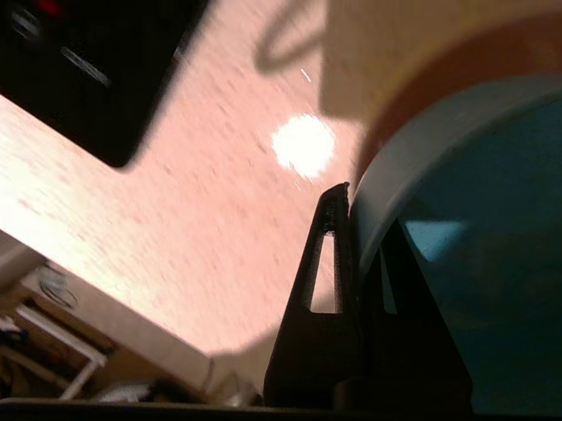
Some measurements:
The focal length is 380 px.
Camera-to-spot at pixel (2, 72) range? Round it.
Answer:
21 cm
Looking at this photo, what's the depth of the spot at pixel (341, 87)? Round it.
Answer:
18 cm
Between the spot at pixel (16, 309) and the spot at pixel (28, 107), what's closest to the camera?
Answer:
the spot at pixel (28, 107)
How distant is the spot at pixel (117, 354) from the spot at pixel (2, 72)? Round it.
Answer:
161 cm
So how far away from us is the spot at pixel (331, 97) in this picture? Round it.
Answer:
18 cm
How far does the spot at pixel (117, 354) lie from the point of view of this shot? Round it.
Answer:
159 cm
